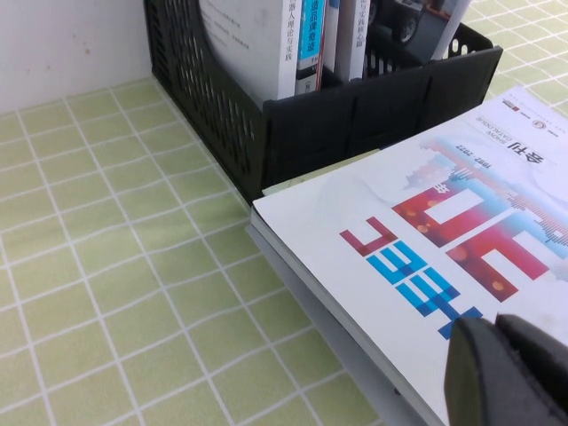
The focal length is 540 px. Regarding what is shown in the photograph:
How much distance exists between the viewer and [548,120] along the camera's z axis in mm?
482

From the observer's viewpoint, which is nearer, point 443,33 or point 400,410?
point 400,410

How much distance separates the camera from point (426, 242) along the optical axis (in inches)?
14.60

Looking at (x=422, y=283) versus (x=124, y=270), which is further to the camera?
(x=124, y=270)

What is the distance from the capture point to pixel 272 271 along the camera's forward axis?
44.0 cm

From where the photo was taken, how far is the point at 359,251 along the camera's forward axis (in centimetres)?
36.2

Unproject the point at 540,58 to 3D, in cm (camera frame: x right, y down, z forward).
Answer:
(34.0, -21.3, 72.3)

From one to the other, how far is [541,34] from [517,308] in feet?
1.922

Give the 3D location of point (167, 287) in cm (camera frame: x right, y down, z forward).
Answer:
(-9.1, 5.4, 42.1)

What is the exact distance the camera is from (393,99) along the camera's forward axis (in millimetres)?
473

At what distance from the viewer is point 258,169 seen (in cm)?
45.2

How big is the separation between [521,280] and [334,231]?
124mm

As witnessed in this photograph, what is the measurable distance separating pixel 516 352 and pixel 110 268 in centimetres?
38.2

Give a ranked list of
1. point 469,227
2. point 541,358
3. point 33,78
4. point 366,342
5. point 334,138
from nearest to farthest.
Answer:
point 541,358, point 366,342, point 469,227, point 334,138, point 33,78

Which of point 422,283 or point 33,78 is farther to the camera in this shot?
point 33,78

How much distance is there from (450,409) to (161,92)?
0.563m

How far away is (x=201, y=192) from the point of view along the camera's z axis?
0.503m

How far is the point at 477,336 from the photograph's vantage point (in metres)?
0.100

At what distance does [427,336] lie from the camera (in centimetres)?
31.7

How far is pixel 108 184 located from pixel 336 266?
25.6 cm

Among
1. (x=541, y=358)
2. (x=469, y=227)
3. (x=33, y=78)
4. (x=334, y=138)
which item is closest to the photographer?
(x=541, y=358)

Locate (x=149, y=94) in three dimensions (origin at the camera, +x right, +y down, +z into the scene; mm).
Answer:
(-153, -140, 613)

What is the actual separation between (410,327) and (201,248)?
199 mm
